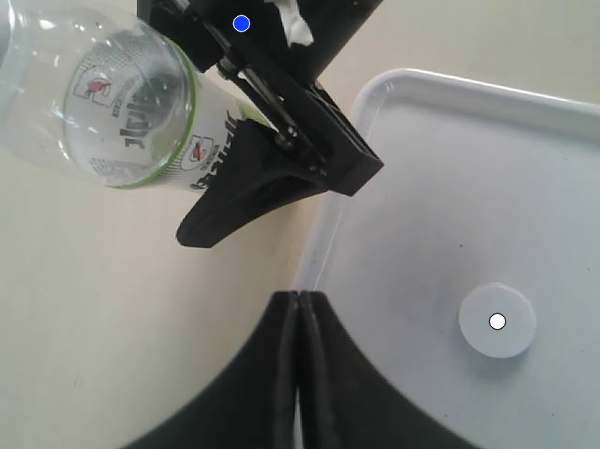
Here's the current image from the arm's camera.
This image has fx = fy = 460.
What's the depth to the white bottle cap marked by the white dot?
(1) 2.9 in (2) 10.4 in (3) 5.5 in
2
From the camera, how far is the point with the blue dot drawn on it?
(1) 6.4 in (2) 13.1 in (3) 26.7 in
1
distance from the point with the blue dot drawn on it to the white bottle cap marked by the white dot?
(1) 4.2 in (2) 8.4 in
2
